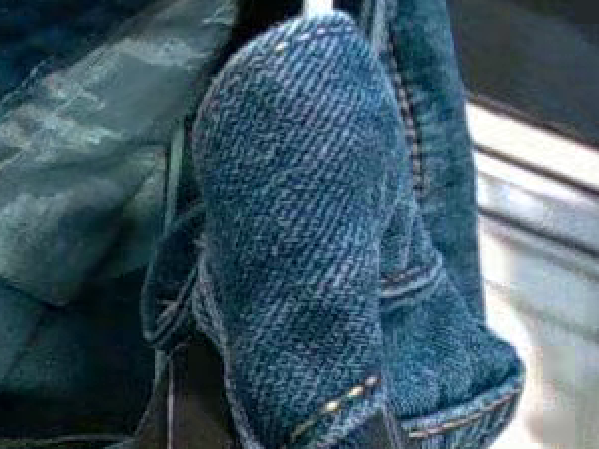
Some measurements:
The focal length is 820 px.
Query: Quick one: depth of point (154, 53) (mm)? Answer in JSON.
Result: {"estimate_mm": 139}
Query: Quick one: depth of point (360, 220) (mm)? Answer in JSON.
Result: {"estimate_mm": 78}
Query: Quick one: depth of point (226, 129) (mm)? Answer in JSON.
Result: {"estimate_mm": 77}
